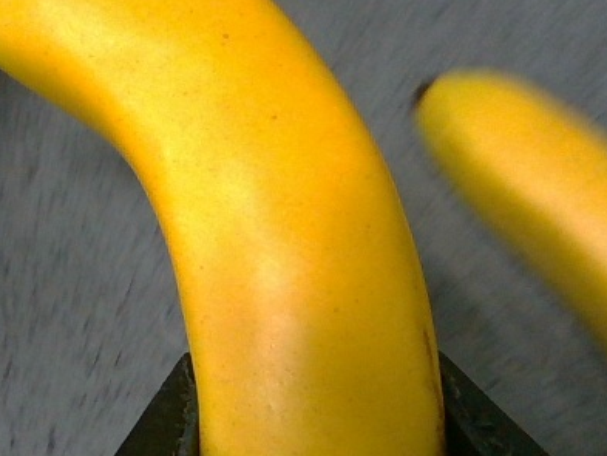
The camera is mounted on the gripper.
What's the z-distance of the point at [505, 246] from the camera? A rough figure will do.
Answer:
around 0.20m
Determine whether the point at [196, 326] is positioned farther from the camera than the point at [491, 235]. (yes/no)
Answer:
no
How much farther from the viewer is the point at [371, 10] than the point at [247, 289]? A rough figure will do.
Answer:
around 0.16m
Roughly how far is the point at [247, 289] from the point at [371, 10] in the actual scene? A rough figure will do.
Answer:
around 0.19m
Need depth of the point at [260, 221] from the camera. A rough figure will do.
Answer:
around 0.08m
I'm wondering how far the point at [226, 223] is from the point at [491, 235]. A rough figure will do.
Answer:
around 0.14m
